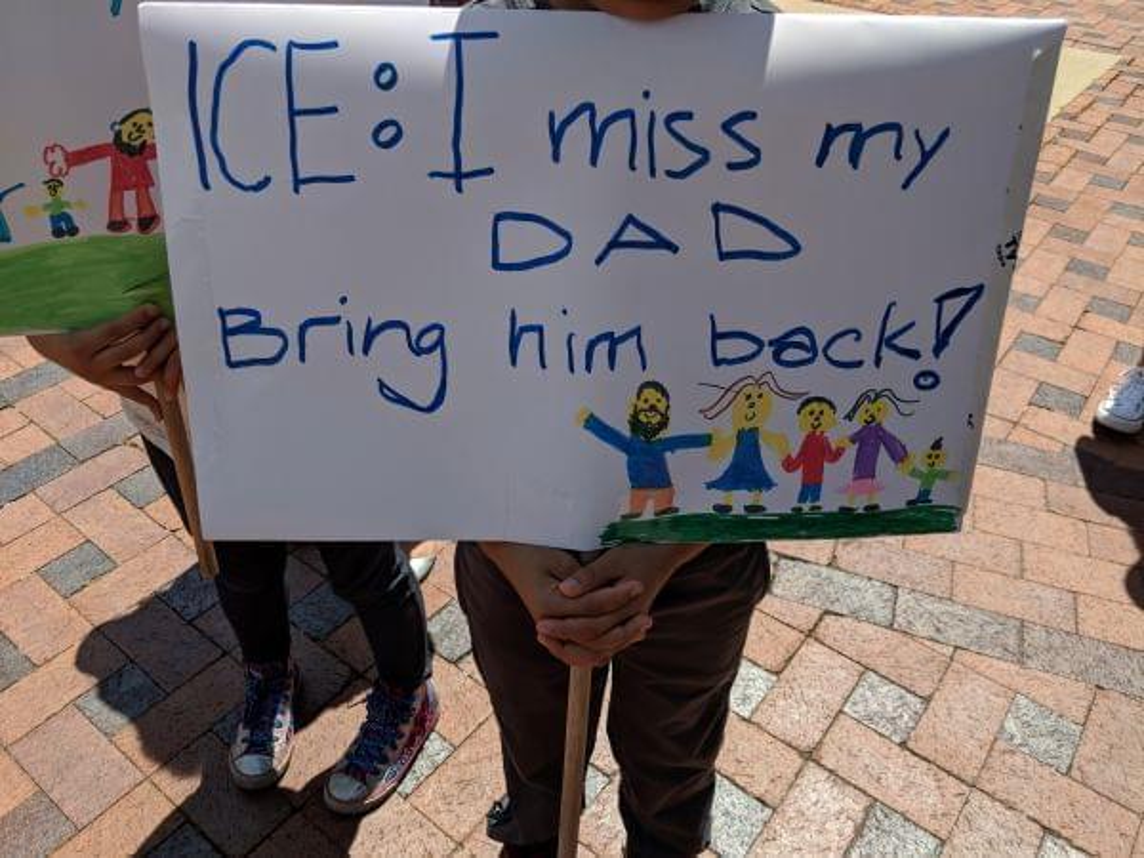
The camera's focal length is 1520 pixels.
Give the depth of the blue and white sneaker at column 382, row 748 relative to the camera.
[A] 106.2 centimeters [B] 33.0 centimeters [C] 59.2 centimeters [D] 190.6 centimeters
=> [D] 190.6 centimeters
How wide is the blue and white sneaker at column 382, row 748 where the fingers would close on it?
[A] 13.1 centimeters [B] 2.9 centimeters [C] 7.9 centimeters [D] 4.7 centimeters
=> [C] 7.9 centimeters
